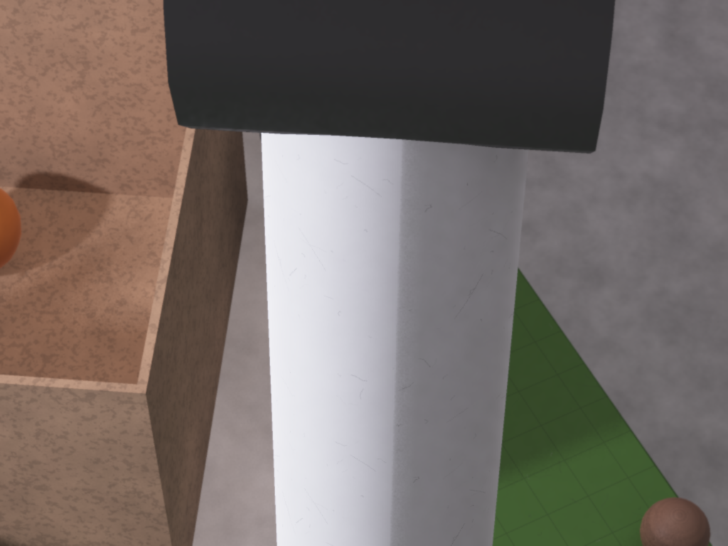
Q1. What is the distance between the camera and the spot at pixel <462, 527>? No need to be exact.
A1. It's about 55 centimetres away.

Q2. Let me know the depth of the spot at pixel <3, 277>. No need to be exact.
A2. The depth is 122 centimetres.

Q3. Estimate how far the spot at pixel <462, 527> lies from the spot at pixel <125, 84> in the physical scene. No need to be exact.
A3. ~68 centimetres

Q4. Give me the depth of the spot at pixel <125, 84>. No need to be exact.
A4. 118 centimetres.

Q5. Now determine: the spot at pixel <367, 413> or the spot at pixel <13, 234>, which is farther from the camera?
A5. The spot at pixel <13, 234>, I'd say.

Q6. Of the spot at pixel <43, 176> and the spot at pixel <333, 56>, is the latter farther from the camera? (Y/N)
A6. N

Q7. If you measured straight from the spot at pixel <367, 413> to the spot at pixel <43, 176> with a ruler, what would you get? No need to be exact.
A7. It's about 79 centimetres.

